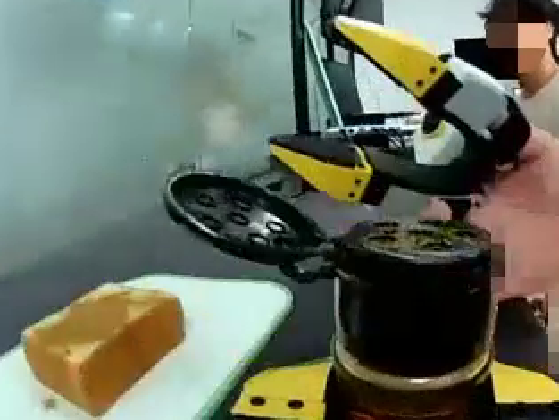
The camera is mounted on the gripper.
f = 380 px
Euclidean the monitor stand seen at (300,24)–the surface at (84,92): 558 mm
farther one between the monitor stand seen at (300,24) and the dark pepper bottle seen at (411,399): the monitor stand
viewer distance to the surface at (136,333): 216 mm
